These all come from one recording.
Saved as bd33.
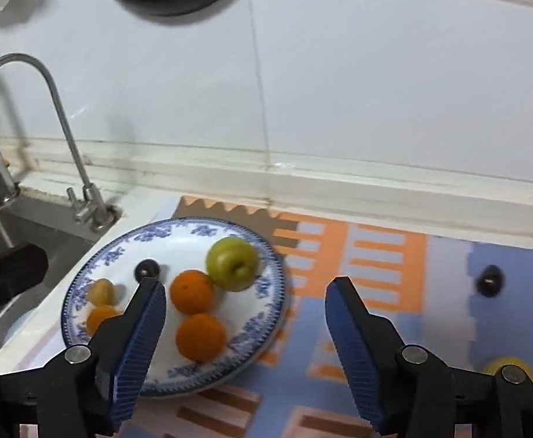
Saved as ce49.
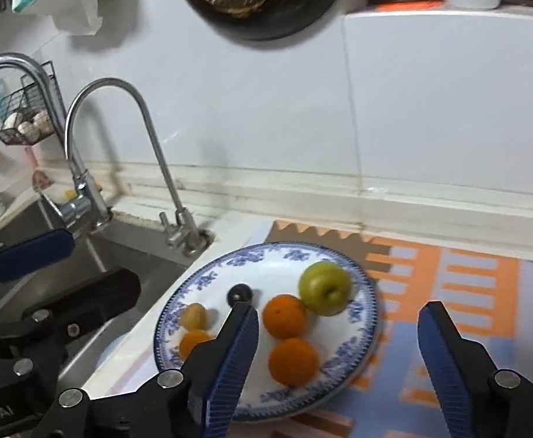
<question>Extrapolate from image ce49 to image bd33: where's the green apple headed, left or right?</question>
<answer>Left.</answer>
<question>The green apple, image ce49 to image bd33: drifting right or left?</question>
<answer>Left.</answer>
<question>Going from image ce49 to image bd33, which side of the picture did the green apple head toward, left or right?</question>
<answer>Left.</answer>
